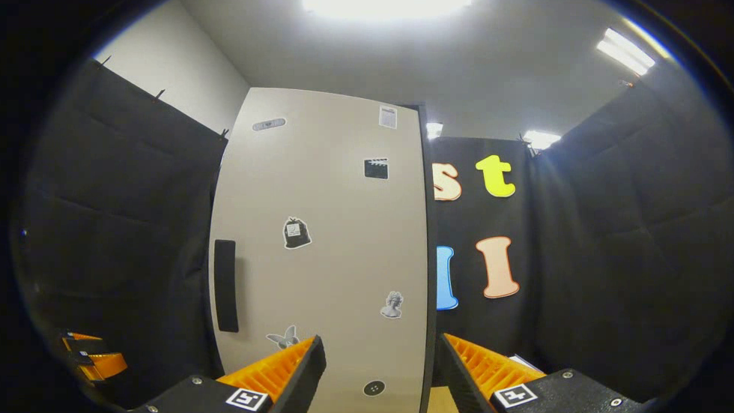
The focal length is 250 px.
What's the depth of the spot at pixel column 386, row 302 in this frame in millimetres? Return JSON.
Answer: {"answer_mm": 352}
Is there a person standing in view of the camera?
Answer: No, there is not.
How much distance separates the camera from the spot at pixel column 532, row 75 in millimetres? Return JSON.
Answer: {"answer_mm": 1598}
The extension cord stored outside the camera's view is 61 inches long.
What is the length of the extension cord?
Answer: The extension cord is 61 inches long.
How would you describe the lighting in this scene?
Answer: Bright, from overhead ceiling lights.
For this image, determine the depth of the door at column 325, row 255. I need it in millimetres. Return JSON.
Answer: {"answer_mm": 359}
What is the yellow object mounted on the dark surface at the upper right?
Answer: It is a decorative letter "t".
